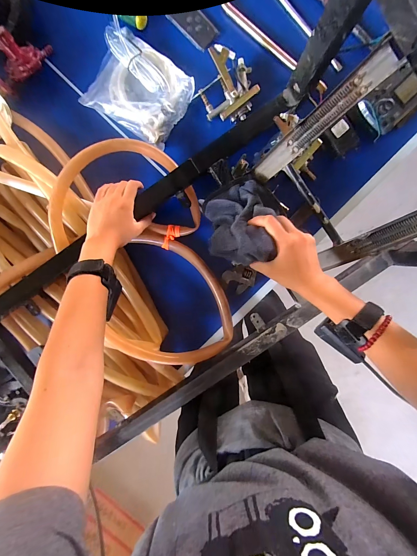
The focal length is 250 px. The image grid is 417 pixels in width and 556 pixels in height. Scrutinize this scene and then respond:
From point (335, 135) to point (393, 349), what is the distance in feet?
1.186

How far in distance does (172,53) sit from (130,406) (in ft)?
2.152

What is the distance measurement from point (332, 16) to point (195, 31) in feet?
0.916

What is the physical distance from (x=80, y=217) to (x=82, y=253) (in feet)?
0.412

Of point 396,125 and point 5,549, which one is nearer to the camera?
point 5,549

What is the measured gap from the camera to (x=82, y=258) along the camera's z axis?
362 millimetres

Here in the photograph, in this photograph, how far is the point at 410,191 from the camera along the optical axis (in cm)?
46.8

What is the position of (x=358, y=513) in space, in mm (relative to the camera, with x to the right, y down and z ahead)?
(115, 181, 189)

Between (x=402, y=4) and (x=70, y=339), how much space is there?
0.423 meters

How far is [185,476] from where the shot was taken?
35.8cm

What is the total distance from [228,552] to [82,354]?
19.4 centimetres

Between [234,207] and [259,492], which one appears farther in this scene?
[234,207]

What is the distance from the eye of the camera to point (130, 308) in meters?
0.481

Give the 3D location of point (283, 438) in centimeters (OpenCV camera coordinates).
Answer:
(10.5, 22.4, 34.4)

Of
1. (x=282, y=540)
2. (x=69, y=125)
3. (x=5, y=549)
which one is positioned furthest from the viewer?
(x=69, y=125)

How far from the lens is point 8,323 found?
0.469 metres

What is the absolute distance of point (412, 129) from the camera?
0.434 m

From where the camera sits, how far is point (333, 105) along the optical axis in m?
0.313

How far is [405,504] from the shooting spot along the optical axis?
0.623 ft

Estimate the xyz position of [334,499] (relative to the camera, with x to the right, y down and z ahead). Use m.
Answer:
(0.103, 0.180, 0.200)

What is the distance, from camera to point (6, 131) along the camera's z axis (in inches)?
16.31

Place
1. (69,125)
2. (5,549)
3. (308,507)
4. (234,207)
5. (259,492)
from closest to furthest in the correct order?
1. (5,549)
2. (308,507)
3. (259,492)
4. (234,207)
5. (69,125)

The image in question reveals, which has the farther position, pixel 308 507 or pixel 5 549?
pixel 308 507
